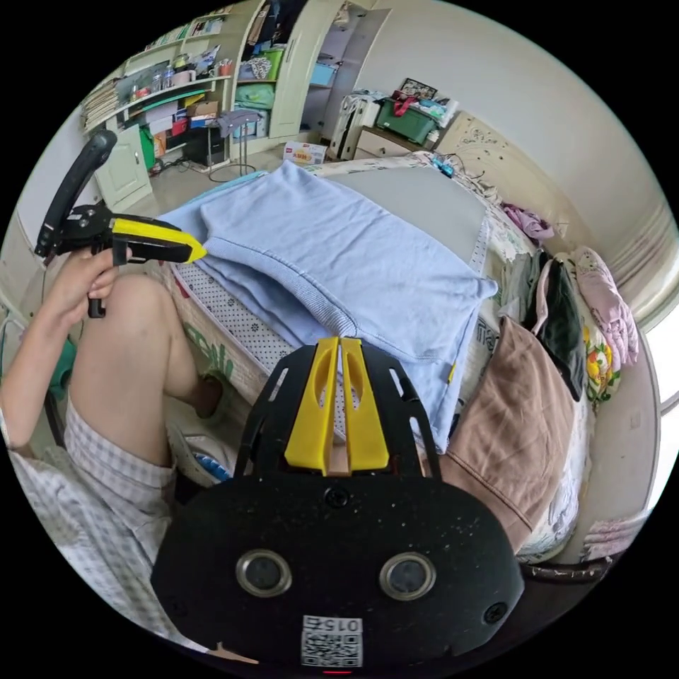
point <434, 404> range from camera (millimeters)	276
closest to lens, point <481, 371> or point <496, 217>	point <481, 371>
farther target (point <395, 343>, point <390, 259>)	point <390, 259>
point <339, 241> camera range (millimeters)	332
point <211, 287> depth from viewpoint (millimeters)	259
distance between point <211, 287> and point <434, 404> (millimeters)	386
